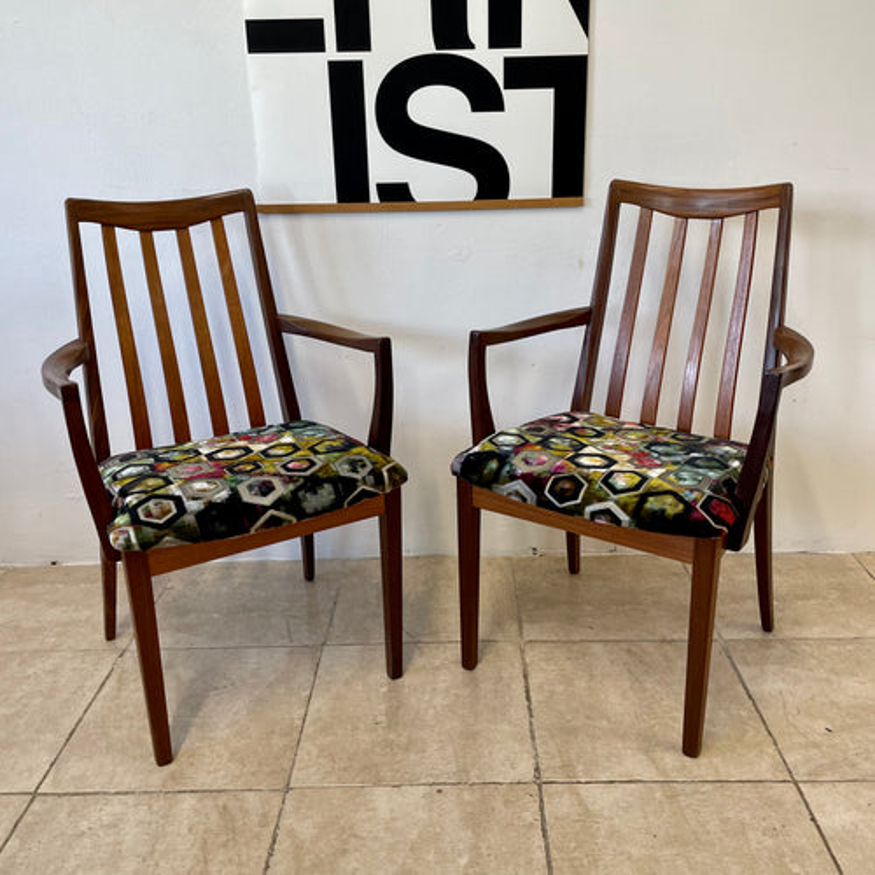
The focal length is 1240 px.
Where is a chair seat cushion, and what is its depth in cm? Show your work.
Location: (240, 485)
Edges: (114, 503), (394, 461)
Apparent size = √((394 − 114)² + (503 − 461)²) = 283 px
Physical size ≈ 45.3 cm
Depth = focal length × physical size / apparent size = 1240 × 45.3 / 283 = 198.5 cm
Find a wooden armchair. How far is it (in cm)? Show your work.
Location: (622, 433)
Edges: (475, 664), (721, 191)
Apparent size = √((721 − 475)² + (664 − 191)²) = 533 px
Physical size ≈ 92.3 cm
Depth = focal length × physical size / apparent size = 1240 × 92.3 / 533 = 214.7 cm
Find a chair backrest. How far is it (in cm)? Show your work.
Location: (179, 314)
Edges: (140, 205), (221, 433)
Apparent size = √((221 − 140)² + (433 − 205)²) = 242 px
Physical size ≈ 45.9 cm
Depth = focal length × physical size / apparent size = 1240 × 45.9 / 242 = 235.2 cm
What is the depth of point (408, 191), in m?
2.381
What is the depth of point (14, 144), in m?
2.366
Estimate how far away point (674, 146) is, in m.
2.361
